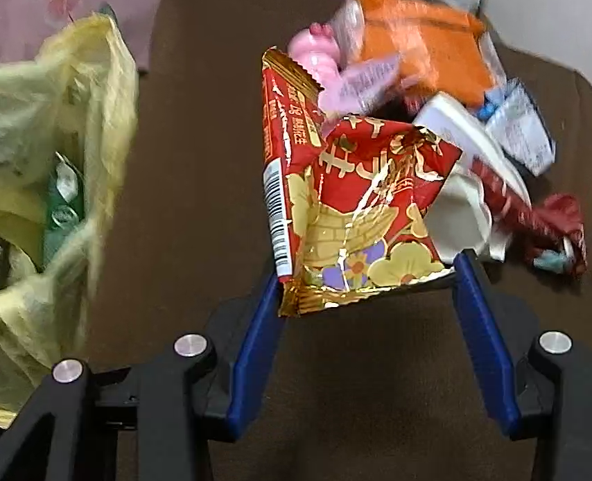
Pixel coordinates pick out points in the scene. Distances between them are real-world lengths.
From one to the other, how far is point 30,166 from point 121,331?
0.202 meters

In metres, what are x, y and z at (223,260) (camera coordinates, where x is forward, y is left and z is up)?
(0.198, 0.034, -0.010)

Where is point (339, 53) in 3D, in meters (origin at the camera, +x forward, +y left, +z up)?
(0.282, -0.029, 0.132)

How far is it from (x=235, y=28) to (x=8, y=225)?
0.254m

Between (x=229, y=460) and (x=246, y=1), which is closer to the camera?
(x=229, y=460)

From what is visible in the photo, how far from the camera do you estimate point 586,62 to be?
957mm

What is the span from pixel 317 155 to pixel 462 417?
133 mm

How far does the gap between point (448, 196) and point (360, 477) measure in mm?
140

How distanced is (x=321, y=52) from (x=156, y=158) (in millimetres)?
136

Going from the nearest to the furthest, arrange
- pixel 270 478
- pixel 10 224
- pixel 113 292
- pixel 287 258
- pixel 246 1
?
pixel 287 258 < pixel 270 478 < pixel 113 292 < pixel 10 224 < pixel 246 1

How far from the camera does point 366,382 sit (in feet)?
0.579

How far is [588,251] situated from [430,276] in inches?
8.81

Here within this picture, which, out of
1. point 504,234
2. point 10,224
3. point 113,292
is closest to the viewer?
point 113,292

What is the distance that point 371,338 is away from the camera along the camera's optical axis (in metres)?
0.189

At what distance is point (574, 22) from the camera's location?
0.988 meters

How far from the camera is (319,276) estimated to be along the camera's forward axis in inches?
4.73

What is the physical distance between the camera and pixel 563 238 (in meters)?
0.219

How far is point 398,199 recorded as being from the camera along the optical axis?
0.426 ft

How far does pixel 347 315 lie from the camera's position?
194 millimetres

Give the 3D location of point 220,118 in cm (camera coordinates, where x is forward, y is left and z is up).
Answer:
(25.2, 4.8, 7.3)

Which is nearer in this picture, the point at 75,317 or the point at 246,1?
the point at 75,317

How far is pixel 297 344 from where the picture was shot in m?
0.181

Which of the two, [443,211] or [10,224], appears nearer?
[443,211]
